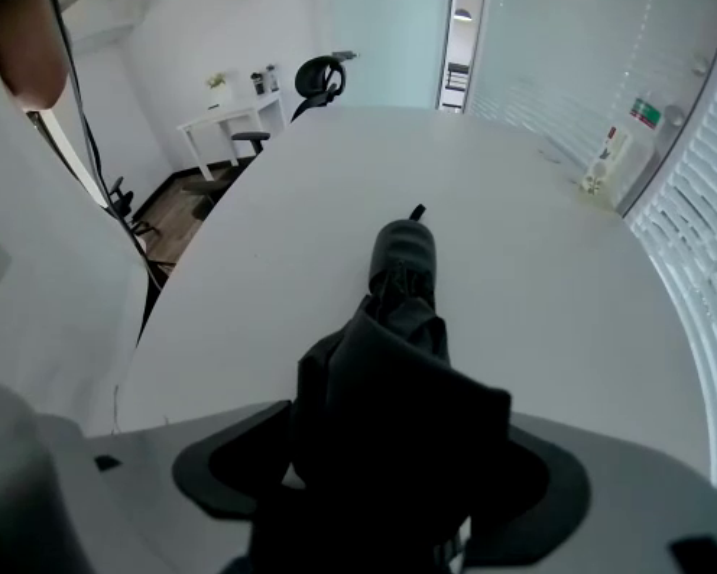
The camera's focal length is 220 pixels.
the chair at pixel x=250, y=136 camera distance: 924 mm
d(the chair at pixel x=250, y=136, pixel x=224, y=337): 1184 mm
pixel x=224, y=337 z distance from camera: 142 mm
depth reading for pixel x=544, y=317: 127 mm
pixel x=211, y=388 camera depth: 122 mm
